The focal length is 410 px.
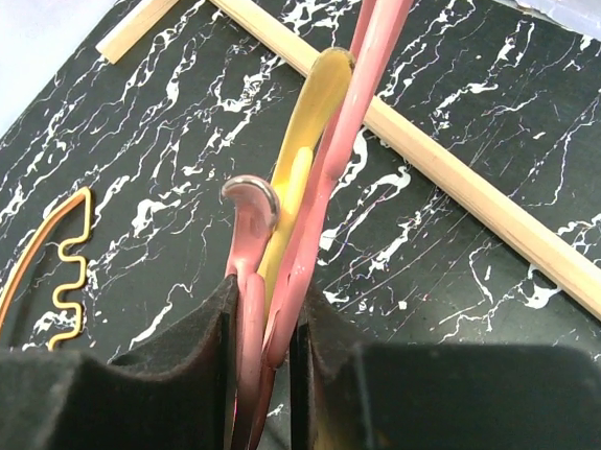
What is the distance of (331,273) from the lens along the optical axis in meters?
0.332

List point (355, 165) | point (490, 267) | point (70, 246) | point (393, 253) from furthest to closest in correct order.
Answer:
point (70, 246) → point (355, 165) → point (393, 253) → point (490, 267)

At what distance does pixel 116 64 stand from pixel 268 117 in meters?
0.224

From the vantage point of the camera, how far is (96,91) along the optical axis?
18.86 inches

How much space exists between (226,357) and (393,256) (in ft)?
0.815

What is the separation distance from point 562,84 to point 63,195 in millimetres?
488

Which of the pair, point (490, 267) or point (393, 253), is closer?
point (490, 267)

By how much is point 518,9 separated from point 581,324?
0.262 meters

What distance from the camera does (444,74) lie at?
0.355 m

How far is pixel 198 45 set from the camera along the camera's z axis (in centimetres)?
45.1

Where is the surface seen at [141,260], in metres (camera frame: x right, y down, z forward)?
(-0.153, 0.034, 0.390)

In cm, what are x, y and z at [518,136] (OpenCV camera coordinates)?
(16.9, -6.9, 32.1)

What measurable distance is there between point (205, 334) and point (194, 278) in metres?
0.292

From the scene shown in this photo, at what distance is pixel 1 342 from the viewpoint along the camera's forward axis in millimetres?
411

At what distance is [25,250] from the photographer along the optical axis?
41.6 centimetres

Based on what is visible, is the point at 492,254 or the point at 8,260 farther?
the point at 8,260

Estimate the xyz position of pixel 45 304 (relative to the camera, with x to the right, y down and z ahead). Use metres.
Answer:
(-0.261, 0.081, 0.409)

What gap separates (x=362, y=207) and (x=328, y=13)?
0.687 feet

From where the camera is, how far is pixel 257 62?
16.52 inches

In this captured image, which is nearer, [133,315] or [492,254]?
[492,254]

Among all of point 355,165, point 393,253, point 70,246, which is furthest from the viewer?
point 70,246

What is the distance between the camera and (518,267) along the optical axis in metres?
0.293

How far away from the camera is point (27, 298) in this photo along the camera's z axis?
0.418 metres
